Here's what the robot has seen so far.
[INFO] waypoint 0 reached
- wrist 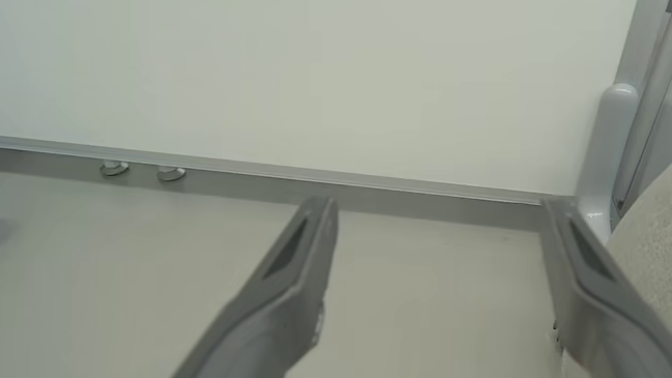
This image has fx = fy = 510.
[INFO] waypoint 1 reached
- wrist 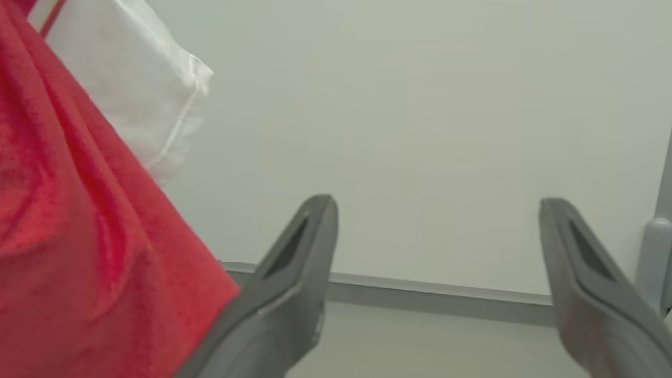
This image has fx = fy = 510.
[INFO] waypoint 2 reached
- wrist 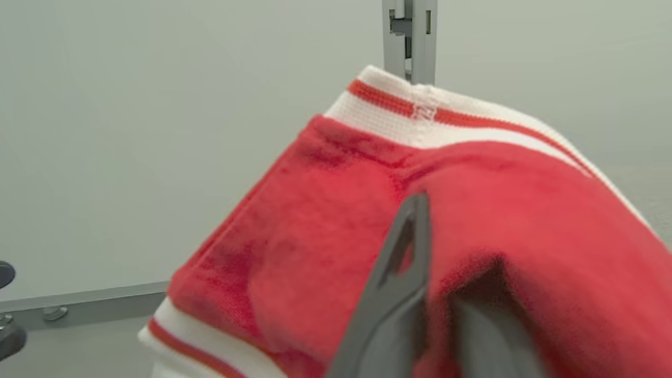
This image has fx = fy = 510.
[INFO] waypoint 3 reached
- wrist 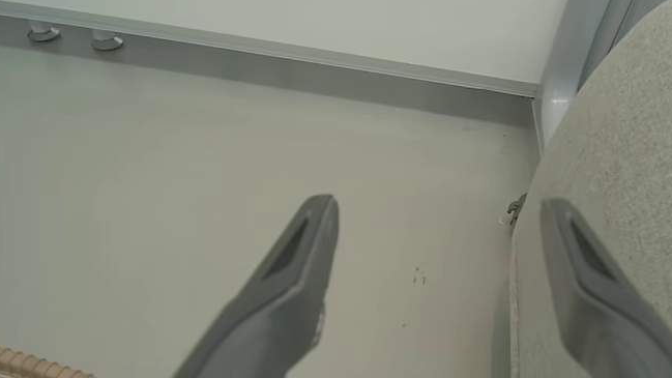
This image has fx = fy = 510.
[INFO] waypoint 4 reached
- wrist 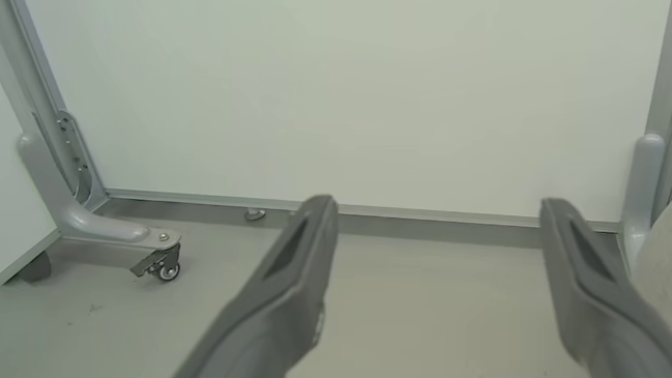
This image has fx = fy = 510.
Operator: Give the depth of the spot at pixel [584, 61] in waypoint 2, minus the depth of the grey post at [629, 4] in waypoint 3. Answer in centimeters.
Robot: 29.3 cm
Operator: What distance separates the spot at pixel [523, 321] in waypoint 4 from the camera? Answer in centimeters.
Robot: 69.4 cm
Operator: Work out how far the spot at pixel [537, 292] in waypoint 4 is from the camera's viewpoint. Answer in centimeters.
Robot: 73.2 cm
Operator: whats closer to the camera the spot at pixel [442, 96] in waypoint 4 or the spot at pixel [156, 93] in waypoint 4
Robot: The spot at pixel [442, 96] in waypoint 4
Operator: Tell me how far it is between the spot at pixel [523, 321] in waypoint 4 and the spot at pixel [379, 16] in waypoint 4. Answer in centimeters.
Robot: 47.1 cm
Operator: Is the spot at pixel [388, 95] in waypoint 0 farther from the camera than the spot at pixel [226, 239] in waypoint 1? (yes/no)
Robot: No
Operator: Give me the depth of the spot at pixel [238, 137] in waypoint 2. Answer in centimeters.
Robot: 78.9 cm
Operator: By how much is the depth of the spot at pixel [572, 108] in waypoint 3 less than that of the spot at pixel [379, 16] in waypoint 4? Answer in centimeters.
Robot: 37.7 cm
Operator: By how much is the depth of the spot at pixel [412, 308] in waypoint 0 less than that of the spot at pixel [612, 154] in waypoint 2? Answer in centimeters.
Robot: 26.0 cm
